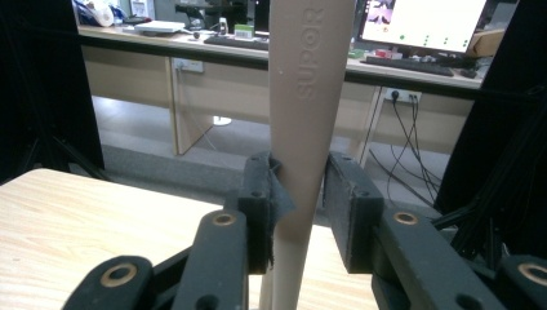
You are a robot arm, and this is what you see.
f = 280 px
<question>Point [422, 113] vs point [191, 181]: is the first one nearer the camera? Return JSON.</question>
<answer>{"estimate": true}</answer>
<question>distance from camera to point [89, 62]? Measure in metres. Return JSON.</question>
<answer>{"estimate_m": 1.63}</answer>
<question>what is distance of point [38, 264] to the camera
Measure in metres. Return JSON.</question>
<answer>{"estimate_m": 0.40}</answer>
